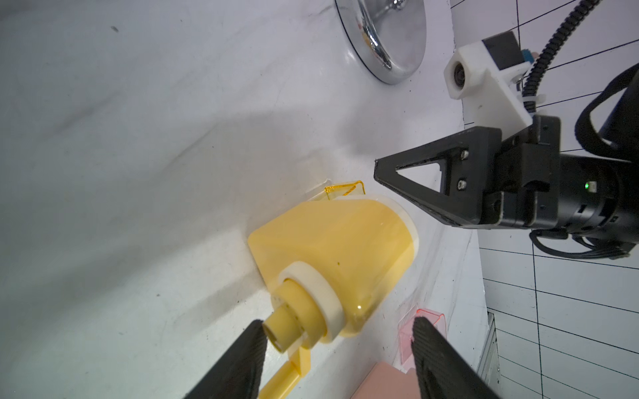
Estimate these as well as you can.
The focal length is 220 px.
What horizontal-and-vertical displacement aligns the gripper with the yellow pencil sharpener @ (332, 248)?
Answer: Right 0.3 cm, up 2.7 cm
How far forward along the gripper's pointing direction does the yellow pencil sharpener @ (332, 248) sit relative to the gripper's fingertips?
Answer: About 1.4 cm
